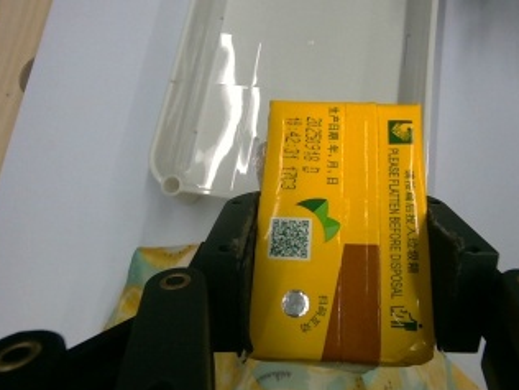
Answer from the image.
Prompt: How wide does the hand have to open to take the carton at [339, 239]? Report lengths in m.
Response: about 0.041 m

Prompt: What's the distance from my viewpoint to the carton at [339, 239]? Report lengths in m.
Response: about 0.086 m

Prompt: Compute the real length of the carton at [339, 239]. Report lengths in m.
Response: about 0.065 m

